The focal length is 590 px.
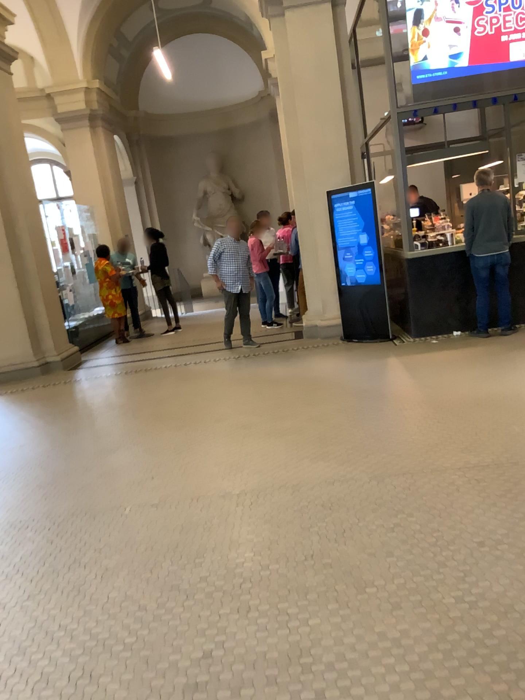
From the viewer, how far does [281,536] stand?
2.83 m

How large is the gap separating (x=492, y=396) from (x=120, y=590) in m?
2.97

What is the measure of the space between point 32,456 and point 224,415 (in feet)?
4.94

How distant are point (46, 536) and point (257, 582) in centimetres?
134

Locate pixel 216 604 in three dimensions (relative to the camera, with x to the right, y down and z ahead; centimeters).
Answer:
(-19, 104, 238)

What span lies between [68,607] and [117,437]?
2.23 m

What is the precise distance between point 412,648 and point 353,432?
213cm

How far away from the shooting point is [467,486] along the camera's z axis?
304 cm

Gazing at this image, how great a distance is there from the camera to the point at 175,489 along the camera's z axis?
3.55 metres

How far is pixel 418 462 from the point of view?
343cm

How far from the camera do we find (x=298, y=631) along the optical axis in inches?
84.7

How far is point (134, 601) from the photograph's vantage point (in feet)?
8.13

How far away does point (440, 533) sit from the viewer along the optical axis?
8.68ft

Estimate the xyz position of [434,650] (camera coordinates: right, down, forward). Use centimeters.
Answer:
(57, 101, 197)

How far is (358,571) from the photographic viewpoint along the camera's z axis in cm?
246

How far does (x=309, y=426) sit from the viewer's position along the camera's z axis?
430cm

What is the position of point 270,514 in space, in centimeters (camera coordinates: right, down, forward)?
(4, 87, 306)
